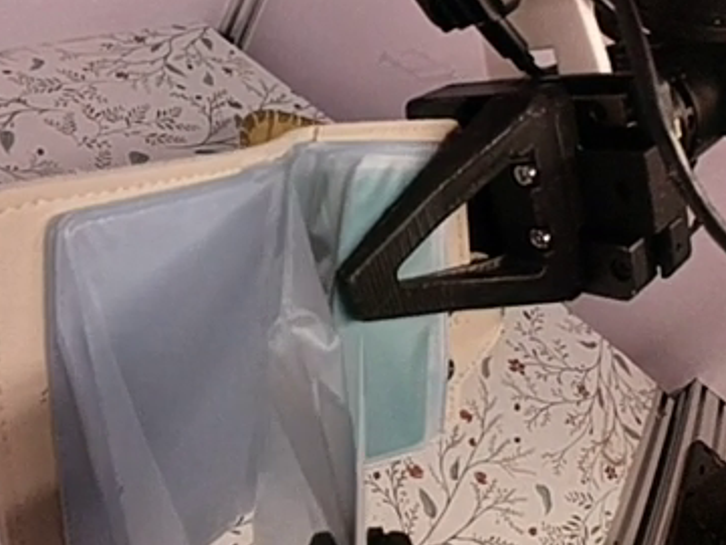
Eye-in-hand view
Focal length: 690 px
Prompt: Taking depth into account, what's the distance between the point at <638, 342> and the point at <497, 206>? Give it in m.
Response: It comes to 0.638 metres.

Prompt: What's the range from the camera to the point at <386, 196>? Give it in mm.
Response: Somewhere near 190 millimetres.

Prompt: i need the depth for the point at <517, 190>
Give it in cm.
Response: 19.9 centimetres or so.

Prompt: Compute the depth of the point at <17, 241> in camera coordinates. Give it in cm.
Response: Close to 9.9 centimetres.

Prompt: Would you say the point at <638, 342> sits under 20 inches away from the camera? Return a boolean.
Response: False

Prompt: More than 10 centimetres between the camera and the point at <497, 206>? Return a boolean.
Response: True

